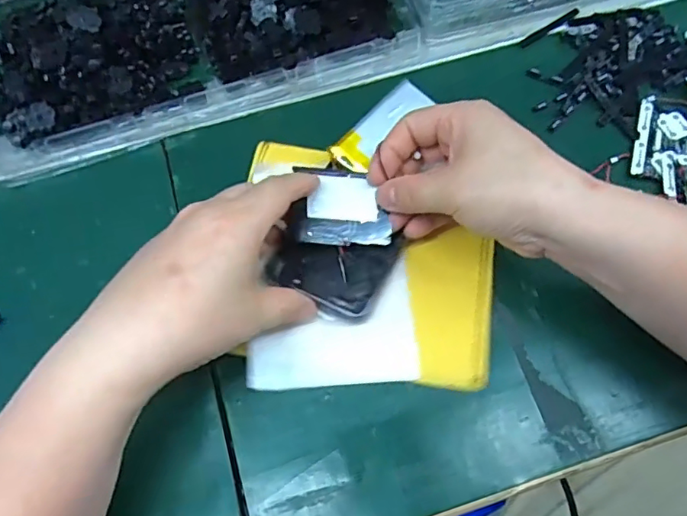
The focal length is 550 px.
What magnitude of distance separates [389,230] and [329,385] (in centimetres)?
10.1

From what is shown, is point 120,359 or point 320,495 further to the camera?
point 320,495

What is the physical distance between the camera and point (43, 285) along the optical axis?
365mm

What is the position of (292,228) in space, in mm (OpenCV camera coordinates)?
(-32, -18, 342)

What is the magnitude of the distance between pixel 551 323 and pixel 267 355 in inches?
6.95

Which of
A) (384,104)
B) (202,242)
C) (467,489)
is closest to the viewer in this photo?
(202,242)

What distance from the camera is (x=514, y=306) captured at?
34.4cm

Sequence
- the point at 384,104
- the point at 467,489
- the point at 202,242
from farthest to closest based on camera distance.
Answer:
the point at 384,104, the point at 467,489, the point at 202,242

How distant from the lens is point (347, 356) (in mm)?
334

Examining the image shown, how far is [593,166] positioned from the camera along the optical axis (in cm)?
38.1

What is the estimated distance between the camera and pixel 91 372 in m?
0.235

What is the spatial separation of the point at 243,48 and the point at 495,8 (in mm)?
195

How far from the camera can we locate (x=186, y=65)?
17.00 inches

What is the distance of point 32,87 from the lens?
15.53 inches

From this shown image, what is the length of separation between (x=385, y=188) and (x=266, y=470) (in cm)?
17.7

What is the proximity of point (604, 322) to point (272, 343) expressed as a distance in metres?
0.205

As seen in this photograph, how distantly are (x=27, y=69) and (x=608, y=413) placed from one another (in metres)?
0.455

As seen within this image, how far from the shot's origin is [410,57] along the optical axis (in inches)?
16.78

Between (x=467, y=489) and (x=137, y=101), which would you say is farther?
(x=137, y=101)

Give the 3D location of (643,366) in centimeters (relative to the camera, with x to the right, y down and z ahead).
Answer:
(17.9, 6.5, 32.5)

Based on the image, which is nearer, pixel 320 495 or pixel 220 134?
pixel 320 495

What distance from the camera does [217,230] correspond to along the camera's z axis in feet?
0.871

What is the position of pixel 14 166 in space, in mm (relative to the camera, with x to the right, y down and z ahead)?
(-240, -66, 397)
